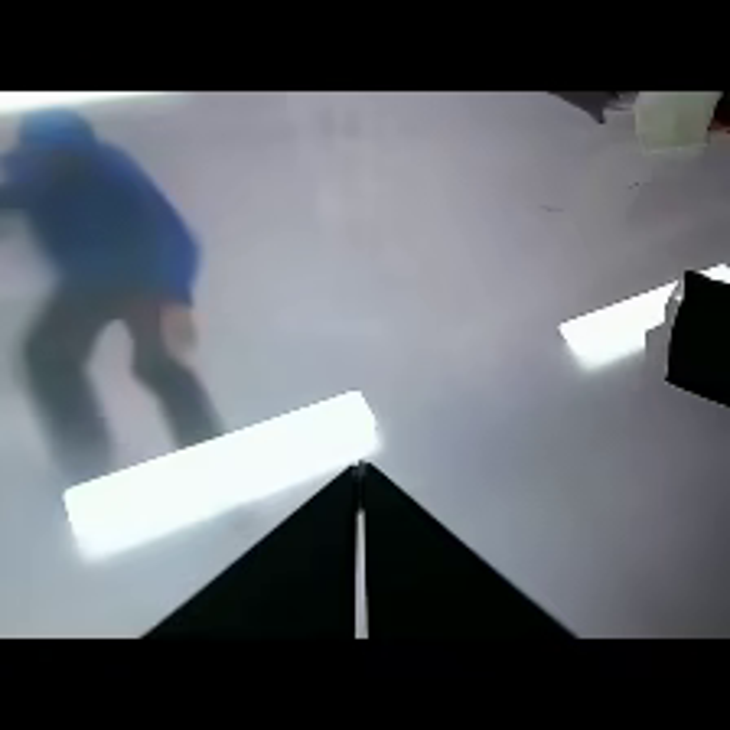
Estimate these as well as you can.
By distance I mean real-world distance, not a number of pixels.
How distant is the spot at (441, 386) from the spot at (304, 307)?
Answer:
4.9 inches.
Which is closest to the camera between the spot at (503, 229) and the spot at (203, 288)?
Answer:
The spot at (203, 288).
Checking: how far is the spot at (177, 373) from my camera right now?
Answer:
22.4 inches.
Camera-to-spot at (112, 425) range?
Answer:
21.2 inches.
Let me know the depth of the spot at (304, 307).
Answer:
24.6 inches.
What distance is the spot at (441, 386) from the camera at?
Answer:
24.4 inches.
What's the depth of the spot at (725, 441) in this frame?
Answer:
25.9 inches.
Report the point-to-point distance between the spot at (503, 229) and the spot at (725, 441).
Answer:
10.4 inches.
